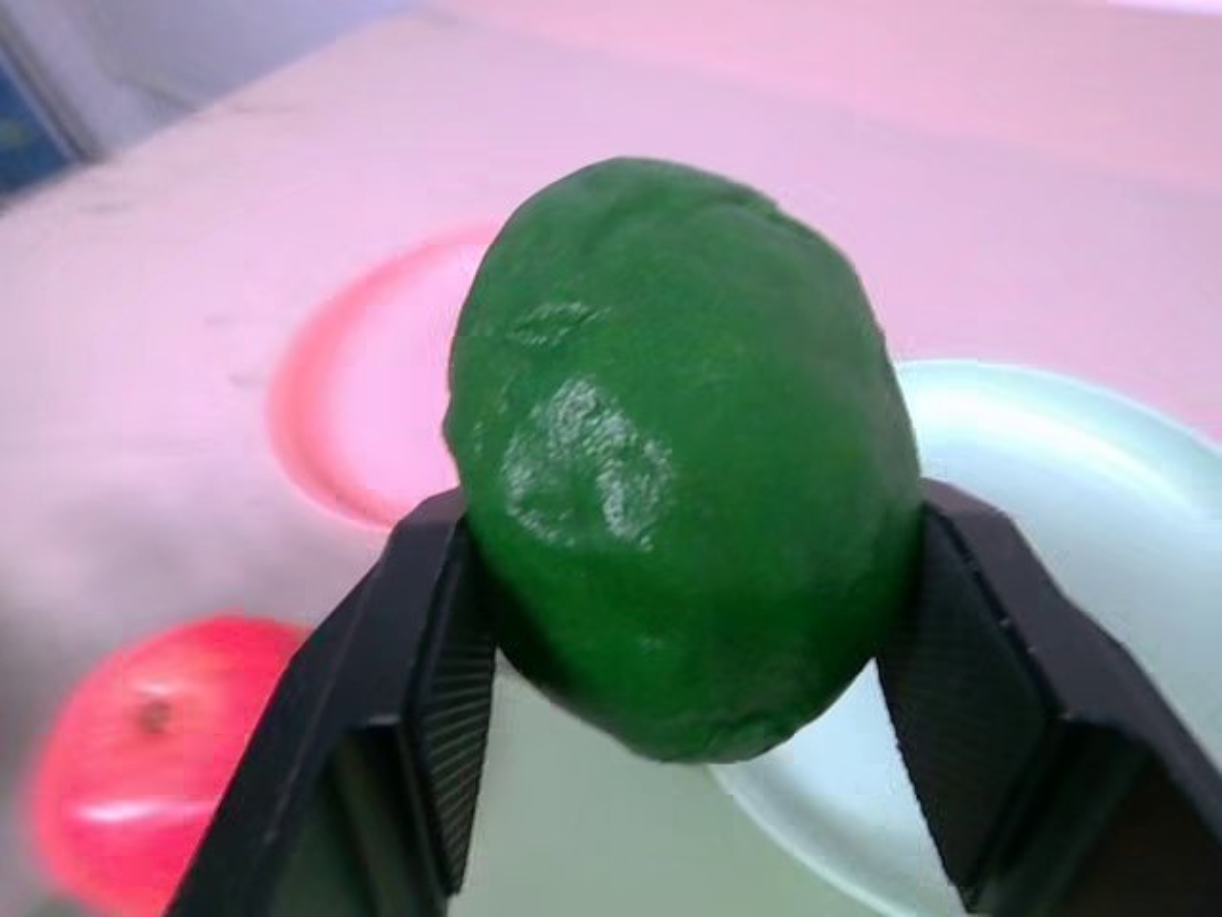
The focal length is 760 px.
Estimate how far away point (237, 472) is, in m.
0.329
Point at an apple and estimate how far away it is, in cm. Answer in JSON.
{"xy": [146, 744], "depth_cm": 17.9}
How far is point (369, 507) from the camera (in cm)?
29.3
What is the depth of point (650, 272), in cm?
7.5
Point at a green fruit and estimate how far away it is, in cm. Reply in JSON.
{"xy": [680, 430], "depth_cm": 6.8}
